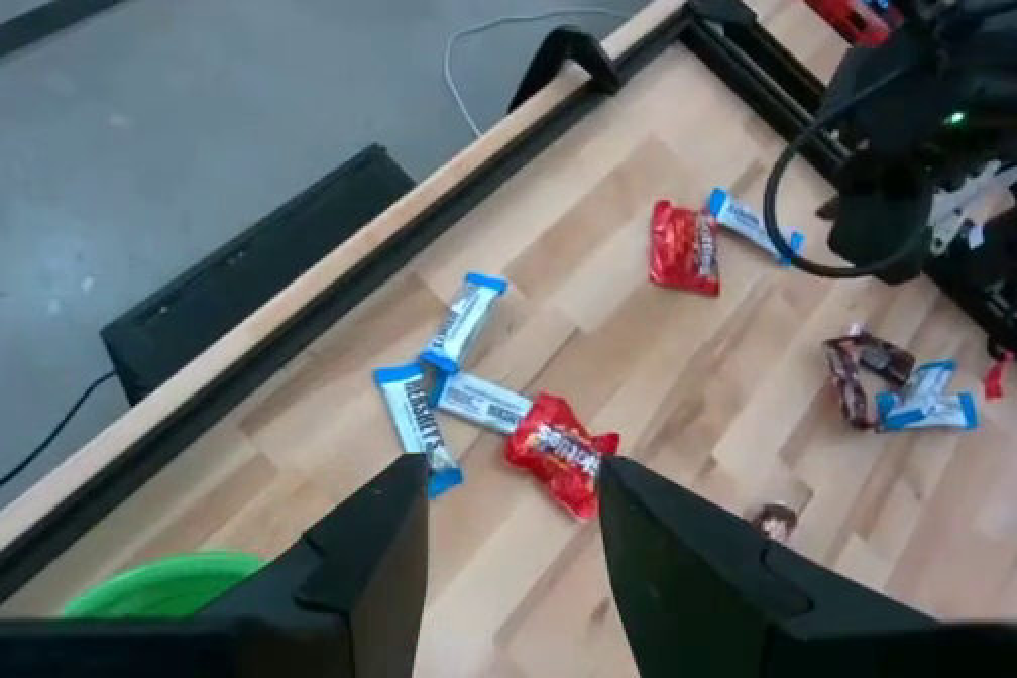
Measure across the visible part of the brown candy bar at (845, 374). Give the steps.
Actual size ≈ 7.6 cm
Edges: (836, 340), (859, 428)
Size in the image = √((859 − 836)² + (428 − 340)²) = 91 px
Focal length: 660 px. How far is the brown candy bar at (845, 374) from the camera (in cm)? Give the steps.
Distance = focal length × actual size ÷ size in the image = 660 × 7.6 ÷ 91 = 55.1 cm
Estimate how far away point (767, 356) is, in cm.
55.8
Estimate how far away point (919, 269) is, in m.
0.43
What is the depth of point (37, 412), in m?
1.16
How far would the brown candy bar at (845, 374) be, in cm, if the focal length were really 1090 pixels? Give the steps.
Distance = focal length × actual size ÷ size in the image = 1090 × 7.6 ÷ 91 = 91.0 cm
